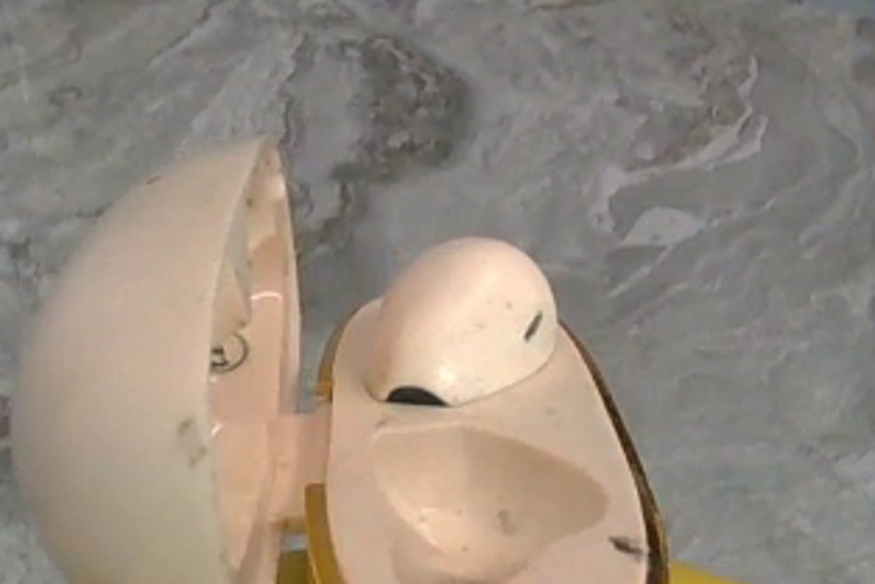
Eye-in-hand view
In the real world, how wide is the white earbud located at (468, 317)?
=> Roughly 13 millimeters.
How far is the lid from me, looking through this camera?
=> Roughly 60 millimeters.
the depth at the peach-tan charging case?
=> Roughly 69 millimeters.
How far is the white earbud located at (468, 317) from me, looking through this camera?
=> Roughly 74 millimeters.
